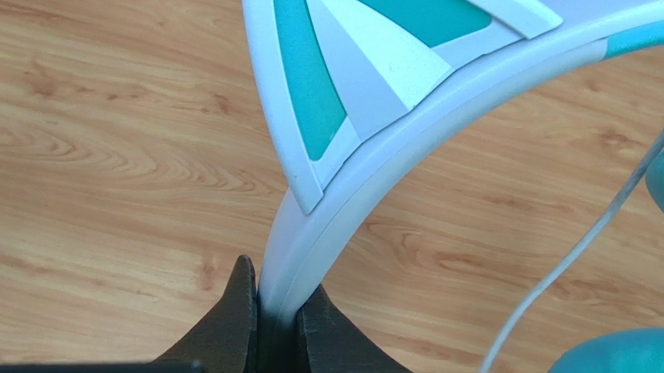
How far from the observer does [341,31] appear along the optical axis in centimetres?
9.2

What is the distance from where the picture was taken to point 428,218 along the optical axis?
0.547 meters

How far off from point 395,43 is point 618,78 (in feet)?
2.156

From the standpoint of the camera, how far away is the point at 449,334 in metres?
0.518

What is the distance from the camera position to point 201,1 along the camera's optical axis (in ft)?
1.823

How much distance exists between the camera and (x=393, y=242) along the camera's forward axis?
53.1cm

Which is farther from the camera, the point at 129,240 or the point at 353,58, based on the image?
the point at 129,240

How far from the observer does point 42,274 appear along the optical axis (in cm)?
44.6

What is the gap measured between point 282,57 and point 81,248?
0.442 meters

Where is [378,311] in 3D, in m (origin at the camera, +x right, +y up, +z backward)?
(0.046, -0.127, -0.508)

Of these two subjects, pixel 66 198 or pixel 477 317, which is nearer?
pixel 66 198

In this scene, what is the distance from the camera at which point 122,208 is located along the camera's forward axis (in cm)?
47.9

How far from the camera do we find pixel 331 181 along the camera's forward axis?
0.100 metres

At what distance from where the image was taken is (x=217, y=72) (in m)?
0.538

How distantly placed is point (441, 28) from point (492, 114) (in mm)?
532

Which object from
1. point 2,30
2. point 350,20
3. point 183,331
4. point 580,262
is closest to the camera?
point 350,20

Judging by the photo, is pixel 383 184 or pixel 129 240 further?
pixel 129 240

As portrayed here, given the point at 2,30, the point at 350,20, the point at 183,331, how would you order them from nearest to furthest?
the point at 350,20 → the point at 183,331 → the point at 2,30

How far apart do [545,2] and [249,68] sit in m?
0.477

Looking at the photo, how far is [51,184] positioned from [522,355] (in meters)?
0.510

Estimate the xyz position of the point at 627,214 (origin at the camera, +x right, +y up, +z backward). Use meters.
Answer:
(0.334, -0.033, -0.600)

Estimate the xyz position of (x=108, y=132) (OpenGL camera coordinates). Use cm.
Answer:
(-23.0, 5.5, -49.5)

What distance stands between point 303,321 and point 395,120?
4.2 cm
